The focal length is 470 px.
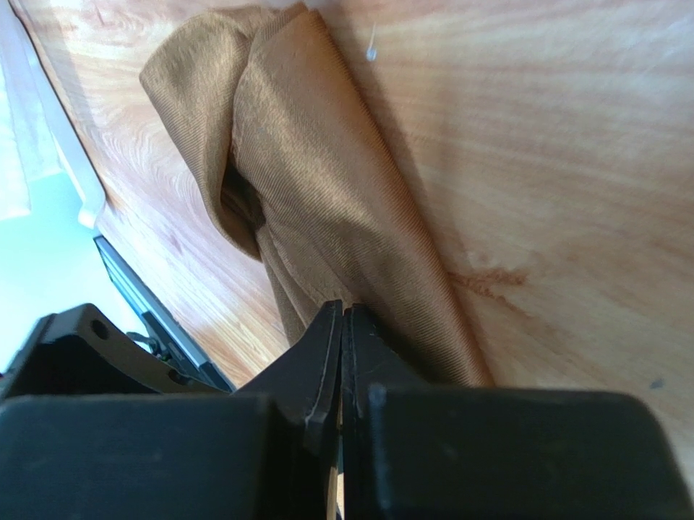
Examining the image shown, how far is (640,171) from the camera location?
0.242ft

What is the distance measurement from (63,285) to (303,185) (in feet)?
2.237

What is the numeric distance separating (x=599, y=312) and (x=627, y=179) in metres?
0.027

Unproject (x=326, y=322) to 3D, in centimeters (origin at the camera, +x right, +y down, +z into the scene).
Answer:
(-0.5, 1.6, 12.2)

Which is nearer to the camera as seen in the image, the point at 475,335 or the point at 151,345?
the point at 475,335

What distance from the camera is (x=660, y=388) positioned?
0.283 feet

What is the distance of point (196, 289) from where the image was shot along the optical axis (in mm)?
333

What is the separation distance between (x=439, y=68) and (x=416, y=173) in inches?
1.00

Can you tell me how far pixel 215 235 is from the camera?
0.251 meters

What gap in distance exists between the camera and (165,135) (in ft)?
0.804

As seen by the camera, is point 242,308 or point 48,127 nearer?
point 242,308

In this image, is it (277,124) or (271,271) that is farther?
(271,271)

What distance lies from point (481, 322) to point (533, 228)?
32 millimetres

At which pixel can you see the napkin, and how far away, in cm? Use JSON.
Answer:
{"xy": [319, 206], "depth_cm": 12.5}

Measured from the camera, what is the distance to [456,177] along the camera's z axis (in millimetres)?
104

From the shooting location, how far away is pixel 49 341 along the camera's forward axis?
5.48 inches

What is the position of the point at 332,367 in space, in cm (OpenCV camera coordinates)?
(-0.3, 2.2, 9.4)

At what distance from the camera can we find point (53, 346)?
0.458 ft
